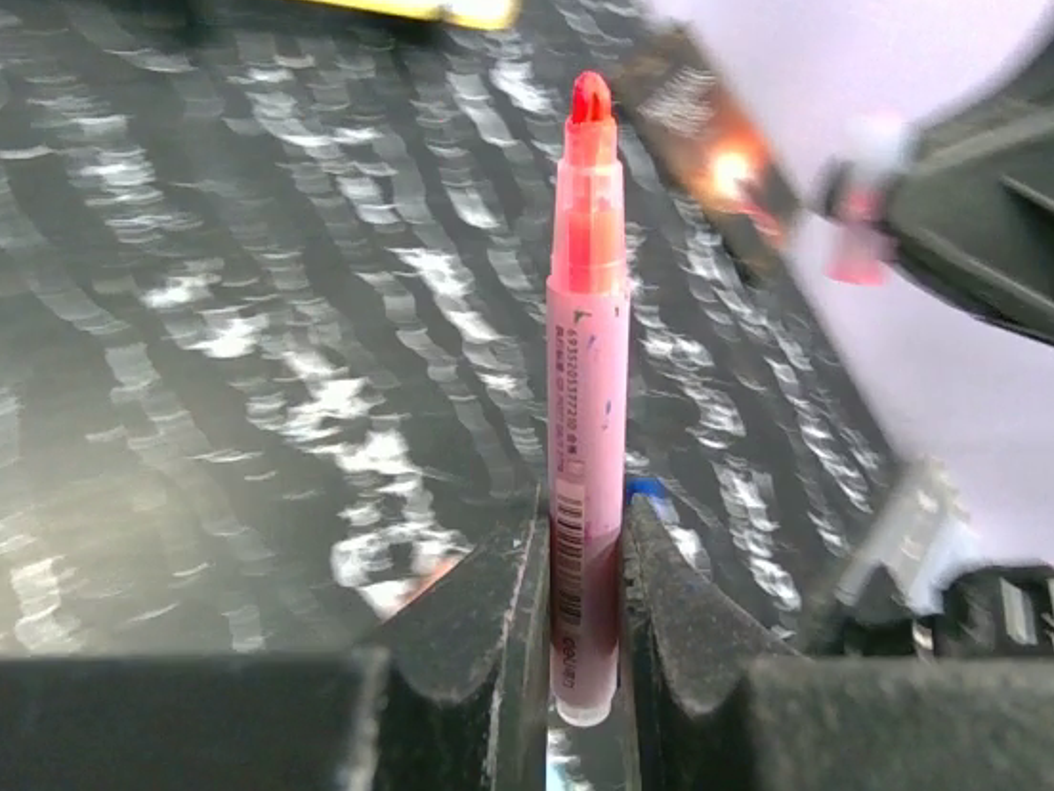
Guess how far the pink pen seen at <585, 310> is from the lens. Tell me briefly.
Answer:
The pink pen seen at <585, 310> appears at a camera distance of 104 mm.
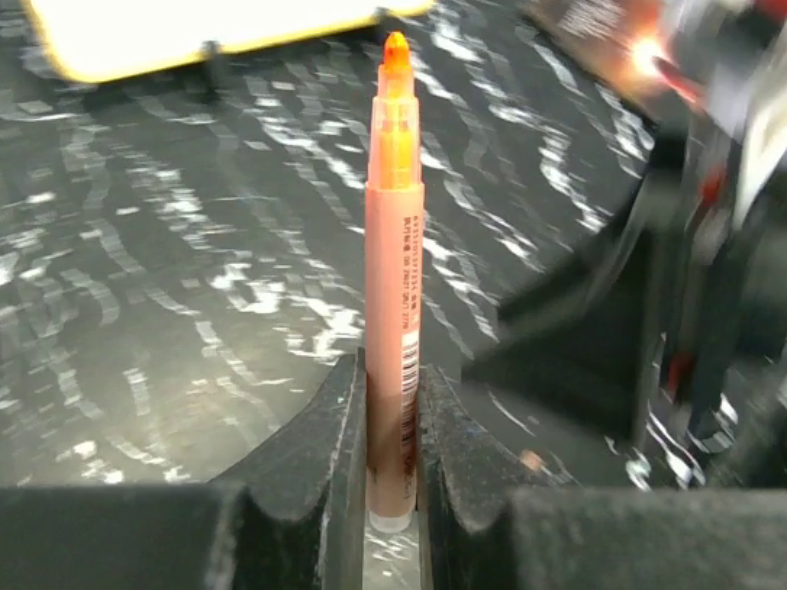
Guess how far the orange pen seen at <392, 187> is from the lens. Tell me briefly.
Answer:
The orange pen seen at <392, 187> appears at a camera distance of 106 mm.
